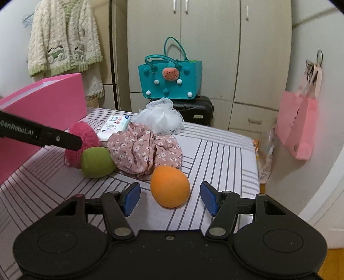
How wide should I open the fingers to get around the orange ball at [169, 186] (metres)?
It measures about 0.037 m.
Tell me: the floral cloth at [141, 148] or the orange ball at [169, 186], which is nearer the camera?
Looks like the orange ball.
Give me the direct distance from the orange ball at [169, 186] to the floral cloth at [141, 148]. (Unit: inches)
approx 2.5 in
